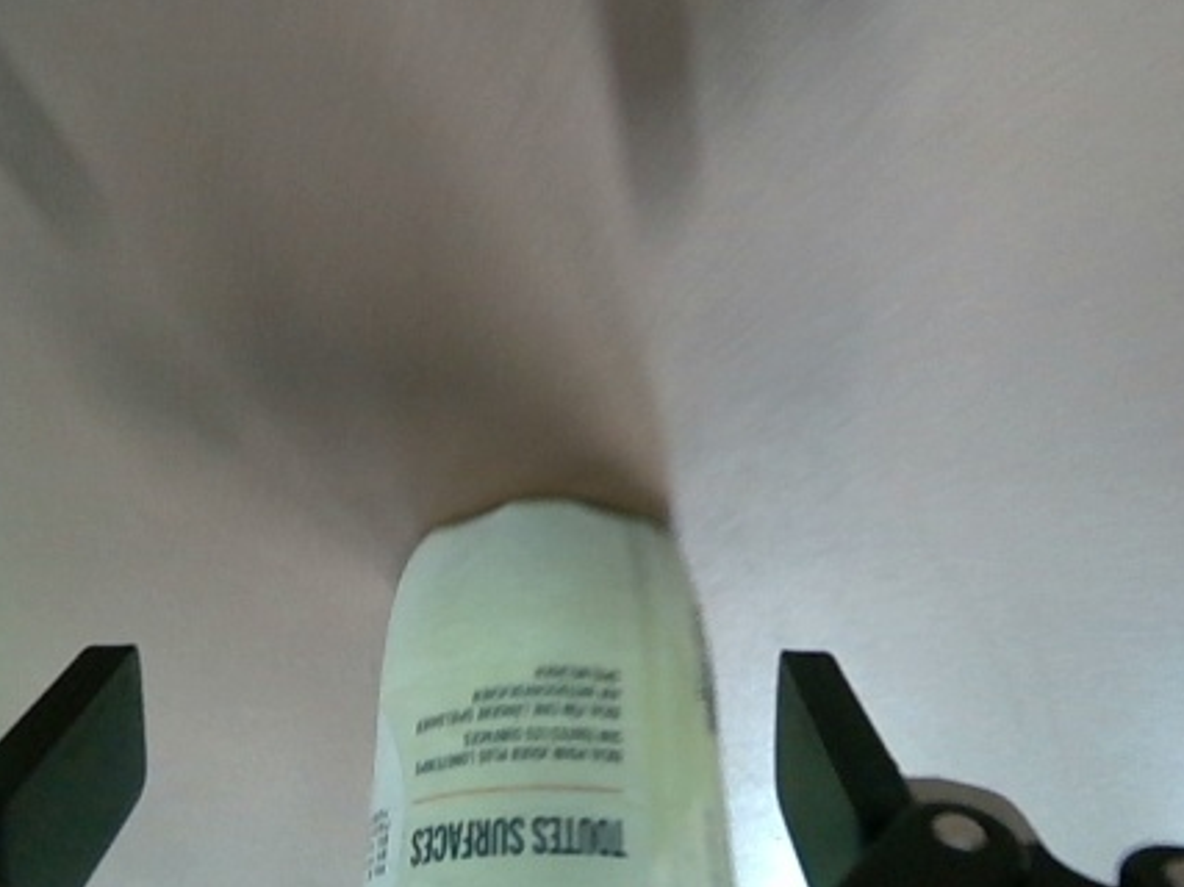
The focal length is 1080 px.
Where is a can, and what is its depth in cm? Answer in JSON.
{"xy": [547, 741], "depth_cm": 19.5}
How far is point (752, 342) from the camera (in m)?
0.194
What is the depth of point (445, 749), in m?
0.199
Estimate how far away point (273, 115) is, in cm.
15.4
